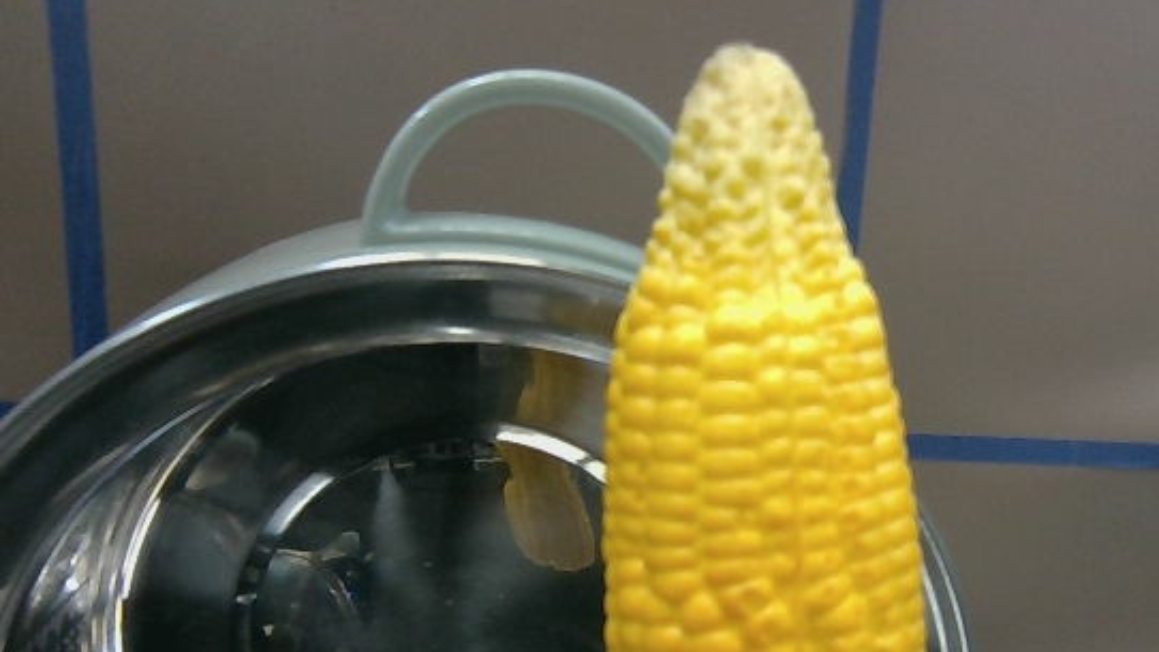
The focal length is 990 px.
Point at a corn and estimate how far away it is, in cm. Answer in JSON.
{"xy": [762, 554], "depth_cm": 12.6}
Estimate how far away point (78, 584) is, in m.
0.240
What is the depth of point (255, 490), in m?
0.279
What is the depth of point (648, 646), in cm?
13.2
